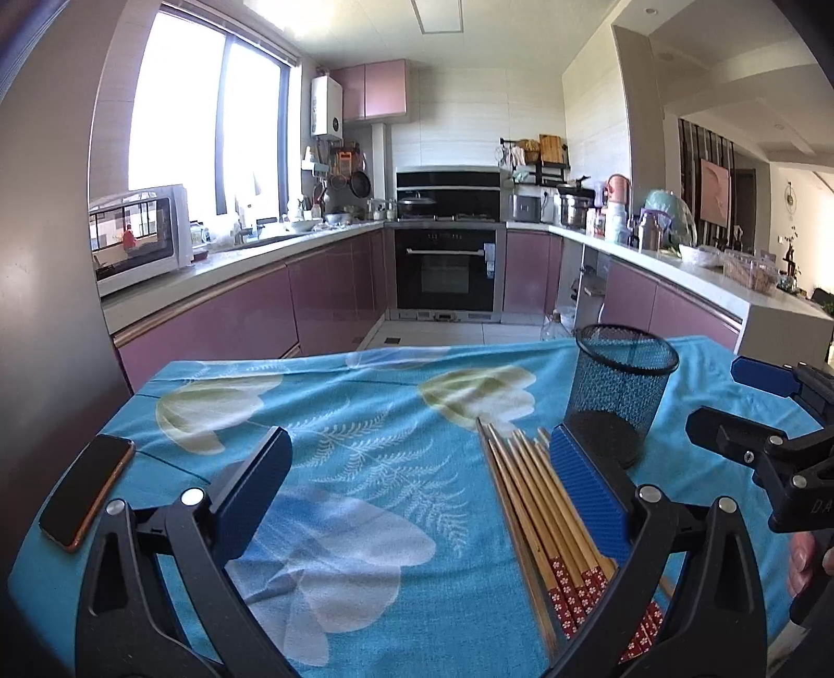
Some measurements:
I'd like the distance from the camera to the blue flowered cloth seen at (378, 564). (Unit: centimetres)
The depth is 15.6 centimetres.

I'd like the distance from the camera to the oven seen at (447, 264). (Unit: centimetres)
The depth is 237.3 centimetres.

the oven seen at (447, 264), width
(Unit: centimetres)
Maybe 83.5 centimetres.

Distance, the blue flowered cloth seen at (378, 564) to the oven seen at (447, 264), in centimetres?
It's about 233.0 centimetres.

